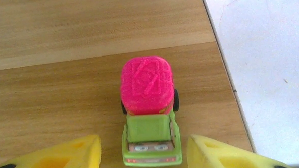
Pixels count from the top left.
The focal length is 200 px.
The toy car at (150, 115) — how much sideways and how much up or down to line up (inches)? Reply in plain English.
Approximately 0.1 inches to the right and 0.5 inches up.

Along the approach vector, what's the offset from the TCP to the toy car at (150, 115) (inches)? Reply in plain English.
Around 0.2 inches forward.

